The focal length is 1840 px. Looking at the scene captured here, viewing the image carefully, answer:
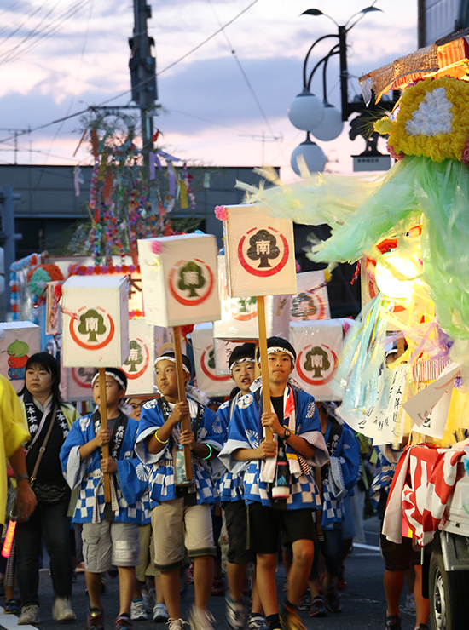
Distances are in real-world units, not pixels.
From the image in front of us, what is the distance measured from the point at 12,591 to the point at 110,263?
12.5 m

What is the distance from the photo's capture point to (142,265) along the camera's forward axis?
40.0 ft

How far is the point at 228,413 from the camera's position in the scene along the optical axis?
13.2 meters

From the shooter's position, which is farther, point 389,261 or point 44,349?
point 44,349

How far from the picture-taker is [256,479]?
10868mm

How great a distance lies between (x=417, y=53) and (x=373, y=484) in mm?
4637

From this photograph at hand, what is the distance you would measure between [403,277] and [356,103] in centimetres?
1354

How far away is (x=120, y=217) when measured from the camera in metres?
30.9

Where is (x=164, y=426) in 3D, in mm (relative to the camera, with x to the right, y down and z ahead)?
(-443, 700, 11570)

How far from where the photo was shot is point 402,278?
859 centimetres

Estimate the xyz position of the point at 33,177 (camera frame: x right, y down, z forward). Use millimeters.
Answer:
(-7071, -4849, 64737)

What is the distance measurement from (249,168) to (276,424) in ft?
179

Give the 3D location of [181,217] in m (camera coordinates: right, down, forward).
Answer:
(-1.49, -2.73, 51.34)

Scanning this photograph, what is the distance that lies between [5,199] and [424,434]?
91.7 feet

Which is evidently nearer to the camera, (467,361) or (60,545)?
(467,361)

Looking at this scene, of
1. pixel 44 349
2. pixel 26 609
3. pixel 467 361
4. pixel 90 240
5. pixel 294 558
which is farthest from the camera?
pixel 90 240

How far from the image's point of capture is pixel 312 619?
41.7ft

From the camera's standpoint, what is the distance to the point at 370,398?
9404 mm

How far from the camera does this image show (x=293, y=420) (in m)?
11.1

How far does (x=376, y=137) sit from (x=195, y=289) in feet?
32.3

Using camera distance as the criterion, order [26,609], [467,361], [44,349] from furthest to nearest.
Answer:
[44,349]
[26,609]
[467,361]

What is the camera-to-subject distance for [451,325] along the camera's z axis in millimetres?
7818
